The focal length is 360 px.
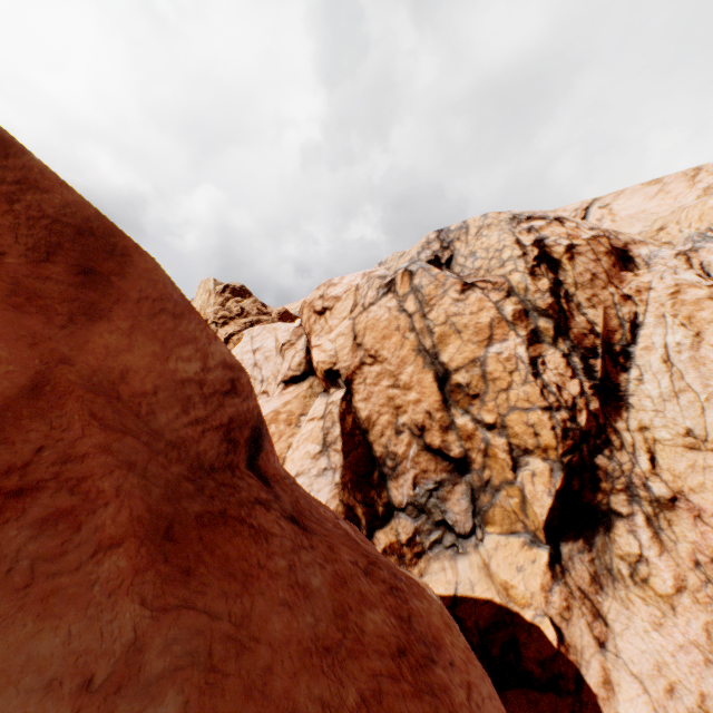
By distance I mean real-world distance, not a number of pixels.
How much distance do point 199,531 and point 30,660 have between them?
2.86ft

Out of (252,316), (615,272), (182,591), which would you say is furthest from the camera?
(252,316)

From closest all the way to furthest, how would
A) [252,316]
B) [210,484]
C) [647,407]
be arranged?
[210,484], [647,407], [252,316]

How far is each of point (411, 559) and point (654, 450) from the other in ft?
39.0

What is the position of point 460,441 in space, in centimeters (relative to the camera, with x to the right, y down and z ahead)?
(515, 421, 1762)

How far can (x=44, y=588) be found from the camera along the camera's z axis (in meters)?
1.31

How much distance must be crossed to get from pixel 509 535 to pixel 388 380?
366 inches

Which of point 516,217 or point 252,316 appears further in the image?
point 252,316

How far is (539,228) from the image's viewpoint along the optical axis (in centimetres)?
1969

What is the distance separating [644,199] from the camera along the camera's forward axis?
48.4 metres

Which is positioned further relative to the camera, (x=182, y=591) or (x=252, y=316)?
(x=252, y=316)

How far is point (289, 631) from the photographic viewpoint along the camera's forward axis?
201 cm

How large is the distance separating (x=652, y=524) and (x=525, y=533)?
485 cm

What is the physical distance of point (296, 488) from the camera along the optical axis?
145 inches

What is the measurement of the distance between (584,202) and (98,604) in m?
70.5

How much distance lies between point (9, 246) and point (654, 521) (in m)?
19.9

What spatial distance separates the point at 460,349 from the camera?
18.0m

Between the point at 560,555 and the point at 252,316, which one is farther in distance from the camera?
the point at 252,316

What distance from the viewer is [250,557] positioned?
7.17ft

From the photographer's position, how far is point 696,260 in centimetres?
2030

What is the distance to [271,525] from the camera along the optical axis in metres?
2.68

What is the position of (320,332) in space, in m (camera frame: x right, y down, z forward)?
(-2.50, -1.65, 24.58)

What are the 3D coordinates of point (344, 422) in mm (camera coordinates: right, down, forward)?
(-652, 3696, 19875)
